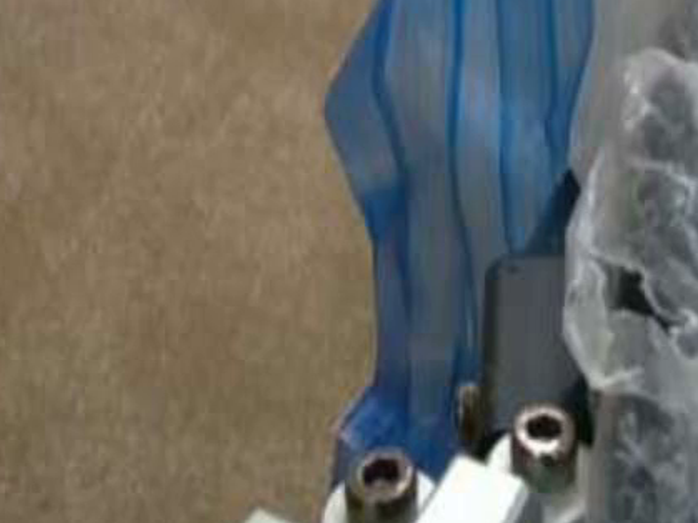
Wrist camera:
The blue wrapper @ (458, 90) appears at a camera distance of 15 centimetres.
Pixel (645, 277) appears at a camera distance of 9 centimetres.
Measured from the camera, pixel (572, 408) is 10 centimetres away.
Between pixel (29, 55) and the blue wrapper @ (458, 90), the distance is 65 centimetres.
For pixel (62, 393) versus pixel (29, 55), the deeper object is pixel (29, 55).
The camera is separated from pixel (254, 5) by 77 centimetres.
